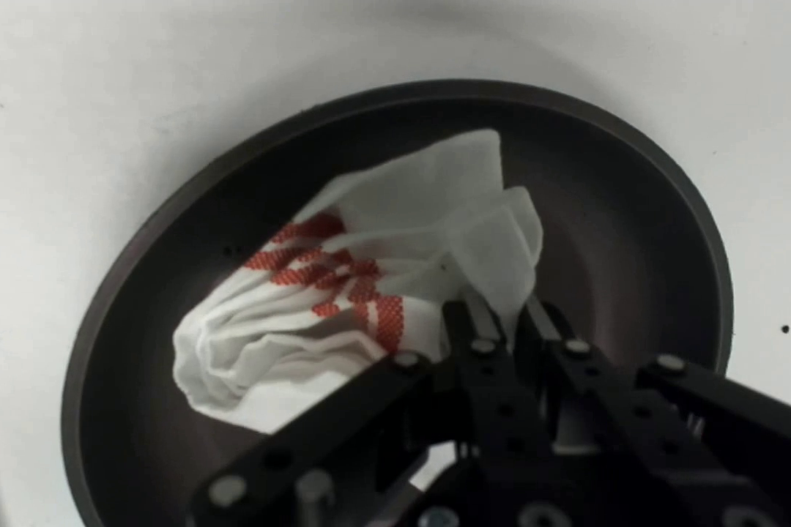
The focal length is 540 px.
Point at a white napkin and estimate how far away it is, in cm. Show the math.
Position in the image: (414, 231)
Endpoints: (175, 357), (535, 210)
Size in the image = √((535 - 175)² + (357 - 210)²) = 389 px
Actual size ≈ 12.3 cm
Distance from the camera = focal length × actual size / size in the image = 540 × 12.3 / 389 = 17.1 cm
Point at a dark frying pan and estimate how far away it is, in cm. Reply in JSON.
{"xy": [635, 280], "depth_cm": 28.7}
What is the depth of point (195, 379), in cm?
16.8
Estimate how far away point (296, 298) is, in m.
0.166
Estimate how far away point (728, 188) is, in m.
0.307
